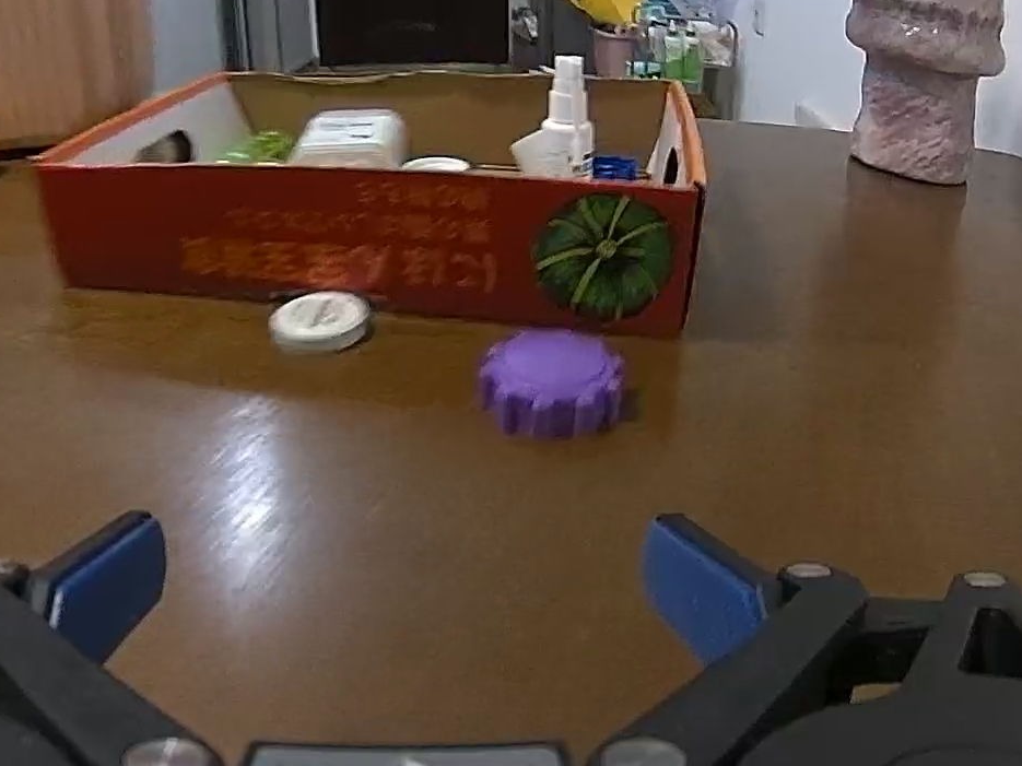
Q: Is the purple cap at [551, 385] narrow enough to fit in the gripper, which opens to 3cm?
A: no
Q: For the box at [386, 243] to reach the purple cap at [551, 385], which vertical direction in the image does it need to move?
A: down
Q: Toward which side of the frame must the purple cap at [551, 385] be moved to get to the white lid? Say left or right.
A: left
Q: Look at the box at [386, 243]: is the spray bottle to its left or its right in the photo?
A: right
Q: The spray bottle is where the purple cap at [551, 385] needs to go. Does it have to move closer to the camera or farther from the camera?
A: farther
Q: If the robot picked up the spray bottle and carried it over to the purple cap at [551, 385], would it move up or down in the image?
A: down
